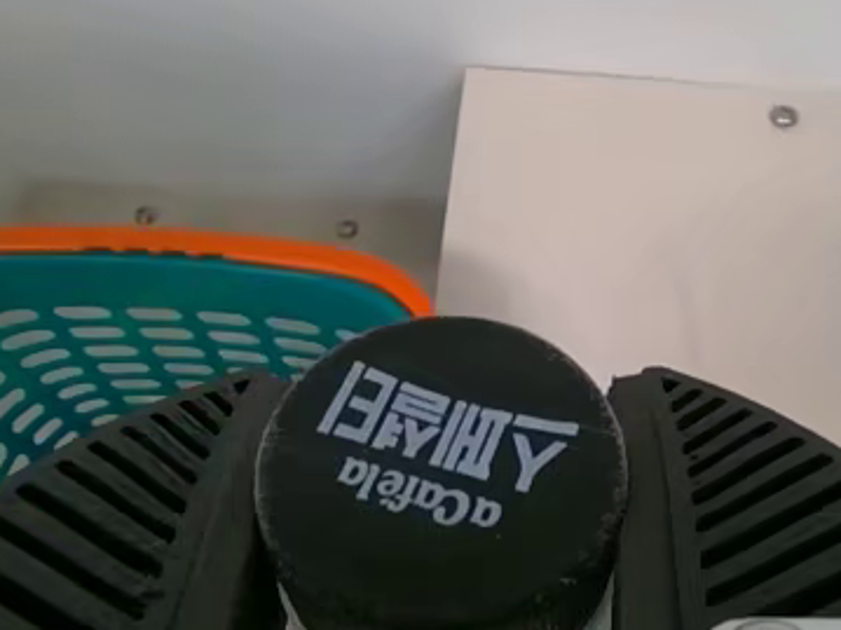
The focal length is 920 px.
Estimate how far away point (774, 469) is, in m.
0.10
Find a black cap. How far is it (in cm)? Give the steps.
Pixel: (441, 467)
Edge pixels: (258, 507), (621, 507)
Span in the image = 621 - 258 = 363 px
Physical span ~ 3.7 cm
Depth = focal length * physical span / span in the image = 920 * 3.7 / 363 = 9.4 cm
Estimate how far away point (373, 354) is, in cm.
10.5
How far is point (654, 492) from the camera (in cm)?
9.7
